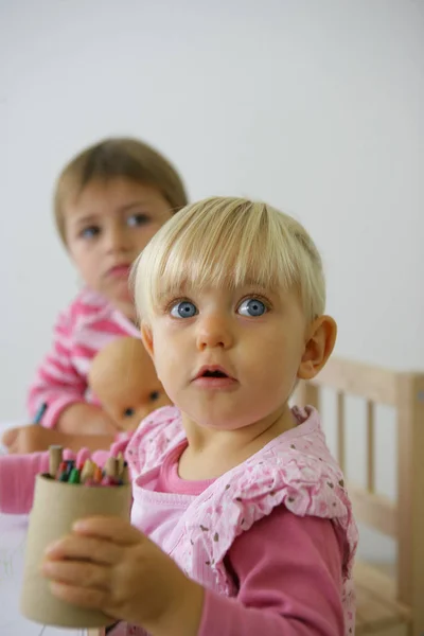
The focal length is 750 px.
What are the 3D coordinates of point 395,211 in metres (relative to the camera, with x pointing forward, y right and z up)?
(1.72, 0.42, 0.24)

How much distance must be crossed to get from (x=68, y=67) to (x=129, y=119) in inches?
6.7

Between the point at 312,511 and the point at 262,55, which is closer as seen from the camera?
the point at 312,511

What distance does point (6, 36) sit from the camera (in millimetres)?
1527

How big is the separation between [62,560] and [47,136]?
1.35 meters

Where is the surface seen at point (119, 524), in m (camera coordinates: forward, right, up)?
(0.43, -0.05, -0.12)

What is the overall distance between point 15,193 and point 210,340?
1202 millimetres

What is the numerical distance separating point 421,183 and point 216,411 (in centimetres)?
130

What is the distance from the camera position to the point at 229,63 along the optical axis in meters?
1.62

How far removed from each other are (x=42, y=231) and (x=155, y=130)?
337 mm

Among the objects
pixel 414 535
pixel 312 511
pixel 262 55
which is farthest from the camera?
pixel 262 55

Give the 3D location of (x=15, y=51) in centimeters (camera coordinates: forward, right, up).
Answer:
(154, -40, 54)

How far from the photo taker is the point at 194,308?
59 cm

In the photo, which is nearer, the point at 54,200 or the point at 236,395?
the point at 236,395

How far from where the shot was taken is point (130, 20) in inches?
62.0

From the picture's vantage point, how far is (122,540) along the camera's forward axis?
0.42 m

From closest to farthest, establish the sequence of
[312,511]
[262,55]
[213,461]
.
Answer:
[312,511] → [213,461] → [262,55]

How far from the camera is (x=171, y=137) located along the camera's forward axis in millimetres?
1681

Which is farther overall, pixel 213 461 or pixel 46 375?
pixel 46 375

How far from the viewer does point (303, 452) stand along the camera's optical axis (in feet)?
1.87

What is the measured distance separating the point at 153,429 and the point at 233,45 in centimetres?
109

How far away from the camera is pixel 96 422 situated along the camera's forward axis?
1019 millimetres

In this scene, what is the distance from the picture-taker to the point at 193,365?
0.58 meters
